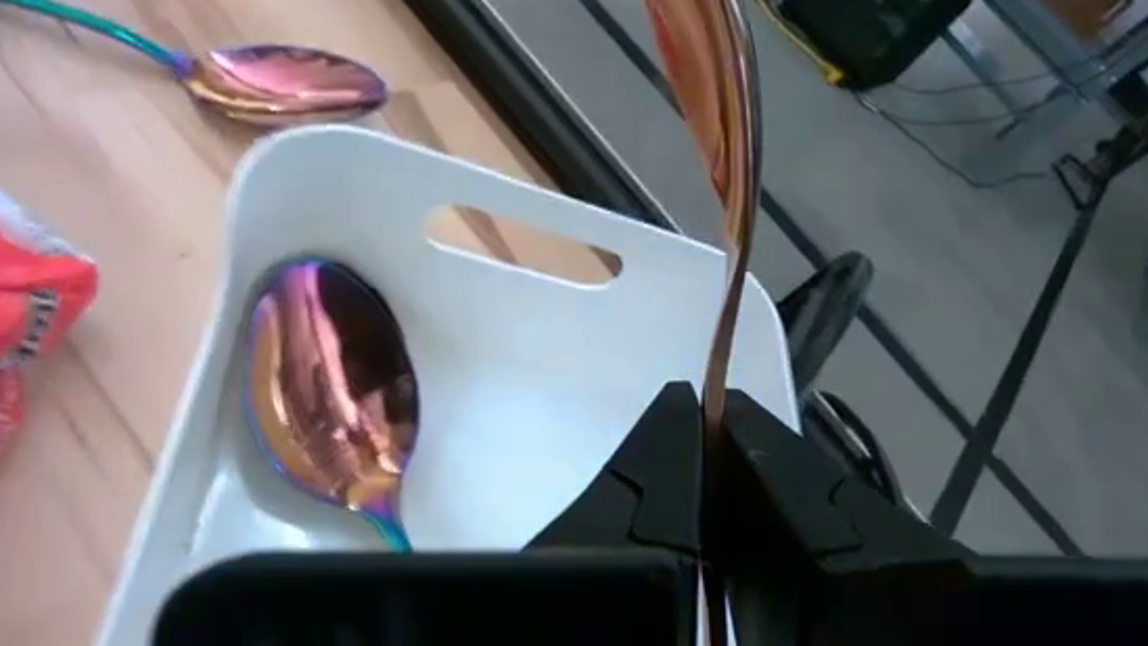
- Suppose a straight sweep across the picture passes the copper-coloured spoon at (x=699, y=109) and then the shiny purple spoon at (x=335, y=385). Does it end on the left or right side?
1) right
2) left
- 2) left
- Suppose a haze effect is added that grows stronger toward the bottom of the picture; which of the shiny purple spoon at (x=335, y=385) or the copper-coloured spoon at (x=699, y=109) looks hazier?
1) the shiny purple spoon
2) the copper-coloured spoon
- 1) the shiny purple spoon
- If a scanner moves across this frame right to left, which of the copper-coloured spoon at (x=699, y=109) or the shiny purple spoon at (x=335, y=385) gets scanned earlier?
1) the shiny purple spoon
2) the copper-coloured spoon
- 2) the copper-coloured spoon
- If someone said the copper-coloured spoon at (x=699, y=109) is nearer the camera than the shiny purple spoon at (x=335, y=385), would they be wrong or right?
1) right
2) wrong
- 1) right
